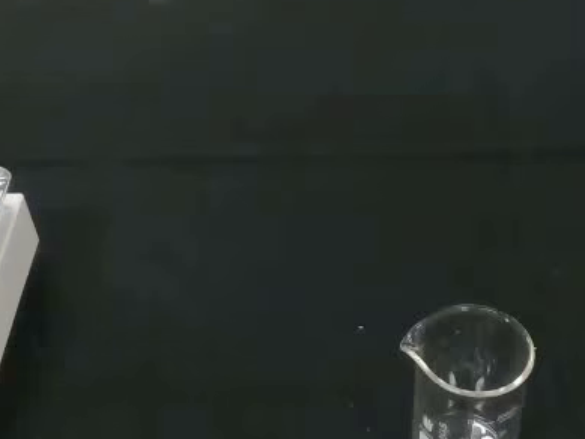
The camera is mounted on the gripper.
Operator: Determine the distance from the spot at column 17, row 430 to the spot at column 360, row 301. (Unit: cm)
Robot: 24.6 cm
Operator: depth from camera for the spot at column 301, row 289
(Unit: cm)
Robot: 69.0 cm
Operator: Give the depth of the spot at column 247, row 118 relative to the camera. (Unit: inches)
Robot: 33.6 in
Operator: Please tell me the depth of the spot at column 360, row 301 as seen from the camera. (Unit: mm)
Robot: 678 mm
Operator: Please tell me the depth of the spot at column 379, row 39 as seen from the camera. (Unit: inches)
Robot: 37.2 in
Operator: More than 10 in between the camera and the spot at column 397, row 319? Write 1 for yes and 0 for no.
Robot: 1
